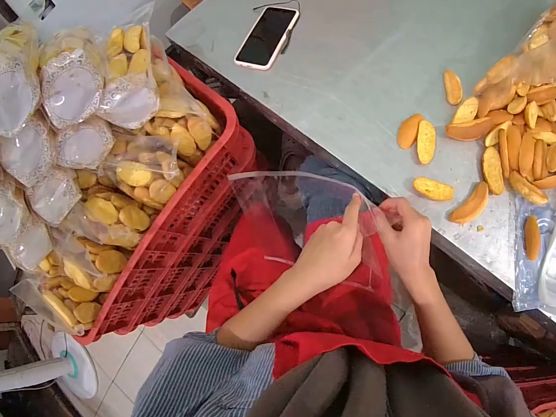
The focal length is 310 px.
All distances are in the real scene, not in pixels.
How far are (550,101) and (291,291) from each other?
62.5 centimetres

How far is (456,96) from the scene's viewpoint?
0.476 metres

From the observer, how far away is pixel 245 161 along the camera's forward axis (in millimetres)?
640

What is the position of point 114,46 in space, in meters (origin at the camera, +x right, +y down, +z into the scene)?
(-0.308, -0.267, 0.427)

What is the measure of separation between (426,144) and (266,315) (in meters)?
0.378

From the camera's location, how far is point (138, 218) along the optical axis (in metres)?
0.528

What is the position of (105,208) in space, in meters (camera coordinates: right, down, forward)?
(-0.318, 0.006, 0.492)

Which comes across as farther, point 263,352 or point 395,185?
point 395,185

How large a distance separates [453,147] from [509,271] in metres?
0.251

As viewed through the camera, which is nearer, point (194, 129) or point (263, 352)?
point (263, 352)

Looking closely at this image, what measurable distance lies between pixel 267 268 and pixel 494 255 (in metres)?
0.414

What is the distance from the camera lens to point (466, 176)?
457 millimetres

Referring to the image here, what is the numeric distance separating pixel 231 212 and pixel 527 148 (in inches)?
27.26

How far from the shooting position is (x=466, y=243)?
0.441m

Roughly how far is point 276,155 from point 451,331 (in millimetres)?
782

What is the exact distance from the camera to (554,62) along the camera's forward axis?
0.378 m

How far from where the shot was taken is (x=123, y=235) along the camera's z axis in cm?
49.3

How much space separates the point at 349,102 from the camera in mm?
526

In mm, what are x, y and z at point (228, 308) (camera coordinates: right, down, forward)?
(-95, 180, 532)

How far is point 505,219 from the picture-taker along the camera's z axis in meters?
0.435
